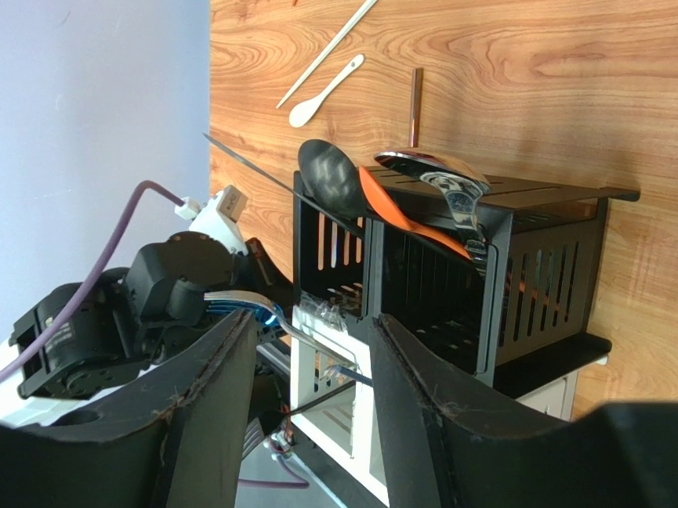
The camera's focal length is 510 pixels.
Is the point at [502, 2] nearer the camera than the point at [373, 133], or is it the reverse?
point at [502, 2]
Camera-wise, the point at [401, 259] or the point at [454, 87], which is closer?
point at [401, 259]
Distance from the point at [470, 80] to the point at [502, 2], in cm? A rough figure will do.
6
